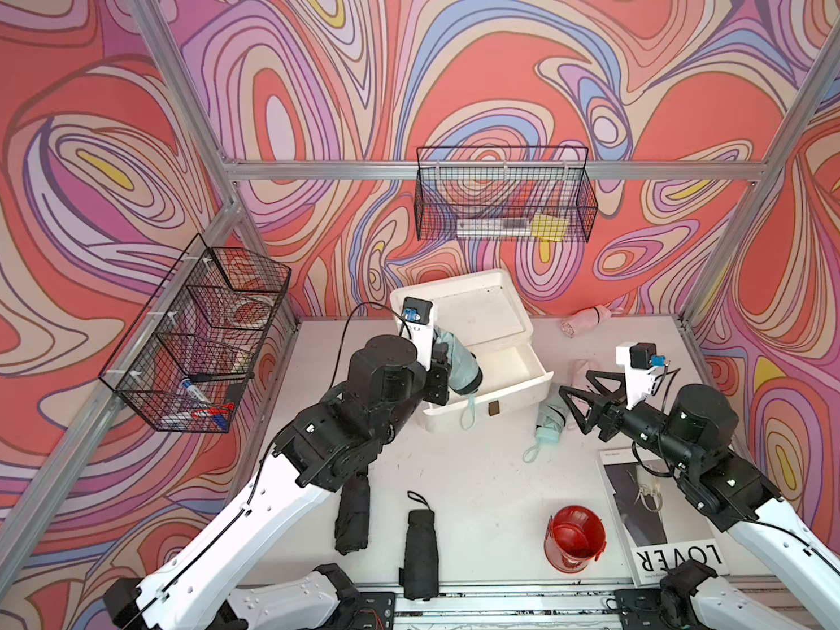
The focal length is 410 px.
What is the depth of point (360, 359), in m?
0.425
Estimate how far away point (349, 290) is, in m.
1.199
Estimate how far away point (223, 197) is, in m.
0.934
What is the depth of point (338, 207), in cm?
100.6
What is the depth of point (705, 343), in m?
1.188
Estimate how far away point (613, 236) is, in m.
1.073
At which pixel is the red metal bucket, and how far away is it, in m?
(576, 535), 0.833 m
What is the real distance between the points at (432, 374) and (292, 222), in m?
0.709
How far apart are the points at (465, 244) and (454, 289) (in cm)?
21.1
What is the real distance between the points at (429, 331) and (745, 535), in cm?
44.7
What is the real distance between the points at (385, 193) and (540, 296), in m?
0.517
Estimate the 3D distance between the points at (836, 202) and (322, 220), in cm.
107.0
